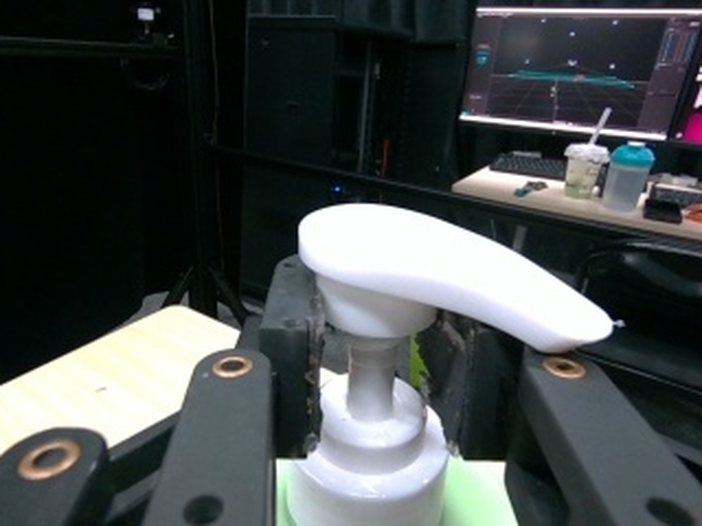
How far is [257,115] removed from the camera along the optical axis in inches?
68.85

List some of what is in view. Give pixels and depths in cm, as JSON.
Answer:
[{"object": "white collar", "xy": [369, 461], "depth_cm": 9.4}]

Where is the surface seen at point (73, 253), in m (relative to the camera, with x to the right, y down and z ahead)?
(-0.886, -0.031, 1.478)

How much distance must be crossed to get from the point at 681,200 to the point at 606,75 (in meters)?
0.437

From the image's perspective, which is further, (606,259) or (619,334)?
(619,334)

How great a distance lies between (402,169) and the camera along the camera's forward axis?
7.325 feet

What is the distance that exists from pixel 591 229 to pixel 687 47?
26.80 inches

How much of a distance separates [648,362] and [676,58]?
2.713 ft

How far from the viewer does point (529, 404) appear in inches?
2.78

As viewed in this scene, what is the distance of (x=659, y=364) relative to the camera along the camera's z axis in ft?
3.808

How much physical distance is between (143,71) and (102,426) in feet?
4.118

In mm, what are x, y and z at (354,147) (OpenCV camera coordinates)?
(13, -553, 2295)

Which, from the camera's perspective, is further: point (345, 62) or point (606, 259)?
point (345, 62)

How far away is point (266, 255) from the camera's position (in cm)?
195.9

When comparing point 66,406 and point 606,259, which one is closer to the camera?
point 66,406

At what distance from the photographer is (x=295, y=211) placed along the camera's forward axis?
184.2 centimetres

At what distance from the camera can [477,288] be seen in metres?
0.076

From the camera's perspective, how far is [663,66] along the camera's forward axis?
52.72 inches
